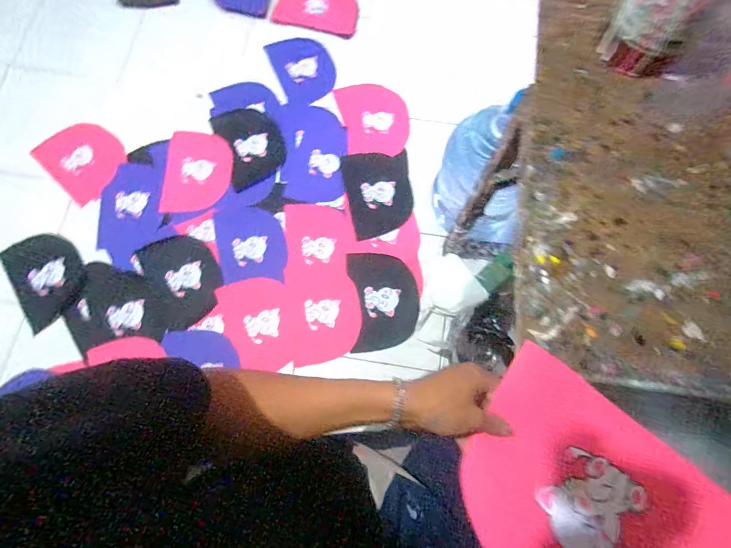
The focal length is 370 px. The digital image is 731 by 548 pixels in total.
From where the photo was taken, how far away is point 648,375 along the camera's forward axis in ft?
1.34

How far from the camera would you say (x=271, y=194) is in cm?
117.4

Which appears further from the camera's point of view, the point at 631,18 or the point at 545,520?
the point at 631,18

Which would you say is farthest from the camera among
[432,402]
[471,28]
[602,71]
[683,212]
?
[471,28]

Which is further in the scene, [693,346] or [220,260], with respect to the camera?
[220,260]

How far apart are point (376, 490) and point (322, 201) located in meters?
0.91

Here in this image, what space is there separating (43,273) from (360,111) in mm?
1103

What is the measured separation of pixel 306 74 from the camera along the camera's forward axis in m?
1.29

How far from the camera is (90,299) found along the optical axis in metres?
1.09

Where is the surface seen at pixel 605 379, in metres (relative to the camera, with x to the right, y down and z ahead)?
(0.268, 0.118, 0.411)

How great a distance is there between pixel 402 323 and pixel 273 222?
504 millimetres

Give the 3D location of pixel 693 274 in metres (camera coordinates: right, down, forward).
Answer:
(0.385, 0.001, 0.433)

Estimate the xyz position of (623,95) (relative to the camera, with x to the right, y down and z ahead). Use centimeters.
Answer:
(35.0, -24.3, 50.0)

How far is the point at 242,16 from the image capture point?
150.0 cm

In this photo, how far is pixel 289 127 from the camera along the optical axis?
123.2cm

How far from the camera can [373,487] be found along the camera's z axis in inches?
15.28

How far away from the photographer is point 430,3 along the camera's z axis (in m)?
1.26

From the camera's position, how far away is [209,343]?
1032mm

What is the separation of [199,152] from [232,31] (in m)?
0.71

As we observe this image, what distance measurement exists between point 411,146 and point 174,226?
2.590 feet

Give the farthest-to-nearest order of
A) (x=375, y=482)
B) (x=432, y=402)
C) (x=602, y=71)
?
(x=602, y=71)
(x=375, y=482)
(x=432, y=402)

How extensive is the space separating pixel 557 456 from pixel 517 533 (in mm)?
86

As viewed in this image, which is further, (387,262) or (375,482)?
(387,262)
